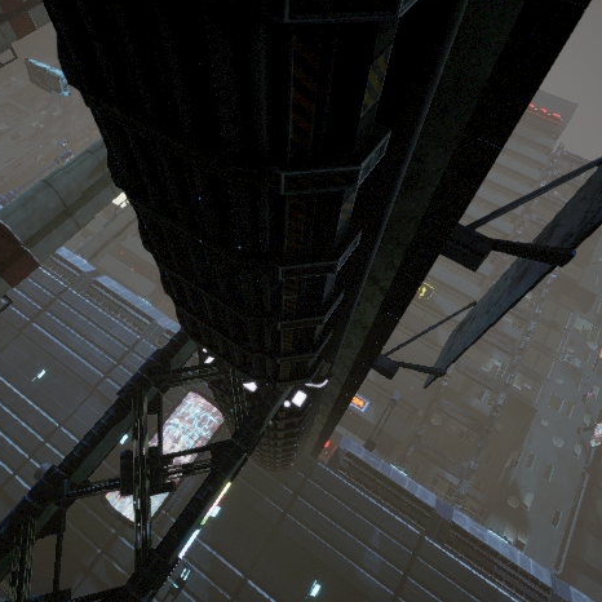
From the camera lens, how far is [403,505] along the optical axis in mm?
20706

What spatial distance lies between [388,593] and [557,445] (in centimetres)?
2347

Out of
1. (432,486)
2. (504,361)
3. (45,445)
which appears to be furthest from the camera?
(504,361)

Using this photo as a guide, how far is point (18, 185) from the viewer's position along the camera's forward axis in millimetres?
50553

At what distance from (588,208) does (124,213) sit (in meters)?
31.7

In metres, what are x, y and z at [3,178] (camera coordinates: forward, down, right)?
(49.00, -14.65, -35.87)

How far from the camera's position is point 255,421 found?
8.59m

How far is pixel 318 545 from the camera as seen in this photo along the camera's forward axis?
19.3 m

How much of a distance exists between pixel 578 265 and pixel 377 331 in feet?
149

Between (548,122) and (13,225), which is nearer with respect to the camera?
(13,225)

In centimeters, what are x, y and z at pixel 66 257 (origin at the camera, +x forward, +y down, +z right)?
(2682, -282, -1542)

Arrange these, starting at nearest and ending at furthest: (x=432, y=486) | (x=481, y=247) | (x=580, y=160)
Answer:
1. (x=481, y=247)
2. (x=432, y=486)
3. (x=580, y=160)

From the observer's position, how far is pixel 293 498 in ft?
67.5

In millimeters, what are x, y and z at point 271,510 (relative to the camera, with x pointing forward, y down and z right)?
(19838, 10127, -1418)

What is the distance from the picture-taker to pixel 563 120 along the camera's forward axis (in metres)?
50.7

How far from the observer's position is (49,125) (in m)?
52.2

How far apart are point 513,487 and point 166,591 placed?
27200 mm

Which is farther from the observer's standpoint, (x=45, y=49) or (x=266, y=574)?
(x=45, y=49)

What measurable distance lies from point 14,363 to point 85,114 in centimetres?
4381

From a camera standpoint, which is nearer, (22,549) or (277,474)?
(22,549)

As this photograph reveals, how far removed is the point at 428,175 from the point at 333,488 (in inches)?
750

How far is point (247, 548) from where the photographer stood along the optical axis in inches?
756

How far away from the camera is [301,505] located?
2003 centimetres
